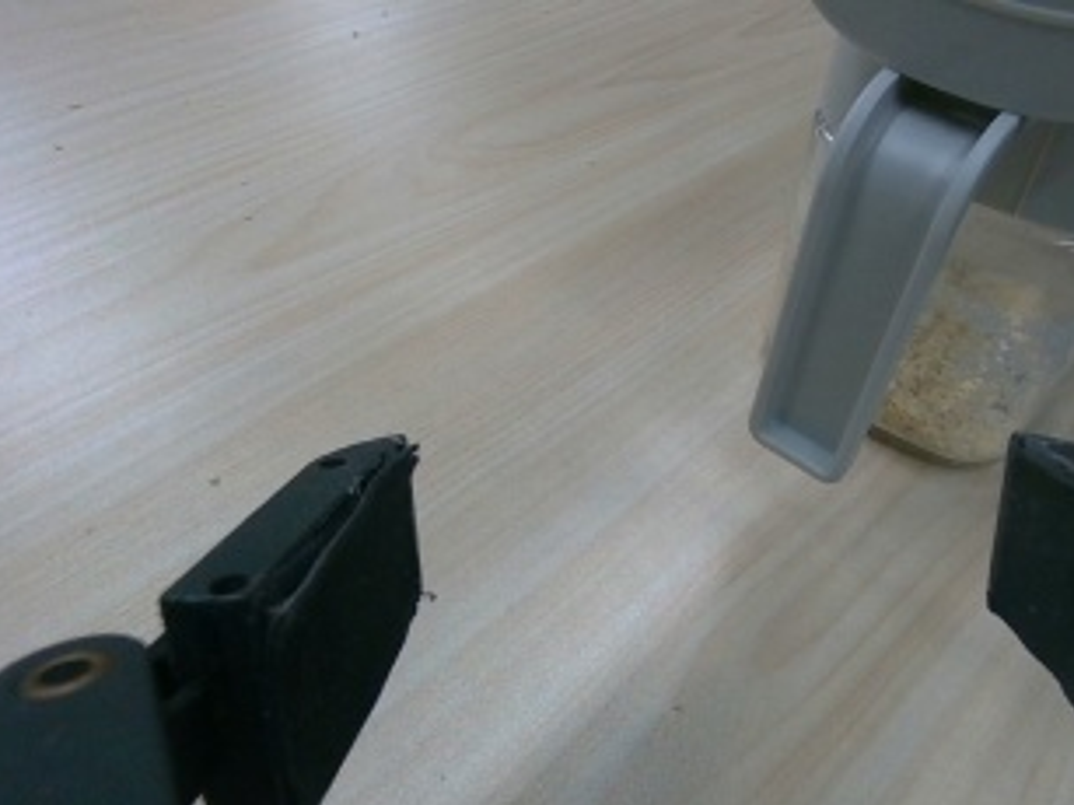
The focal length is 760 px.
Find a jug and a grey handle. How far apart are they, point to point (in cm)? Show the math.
Jug: pixel (921, 288), depth ≈ 12.1 cm
Grey handle: pixel (918, 148), depth ≈ 11.5 cm
Difference in the image plane ≈ 2.1 cm
Depth difference = 12.1 - 11.5 = 0.6 cm
Total distance = √(difference in the image plane² + depth difference²) = √(2.1² + 0.6²) = 2.2 cm
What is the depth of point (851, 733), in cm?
13.9
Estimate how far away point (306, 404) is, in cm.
17.9
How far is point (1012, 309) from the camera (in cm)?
15.0
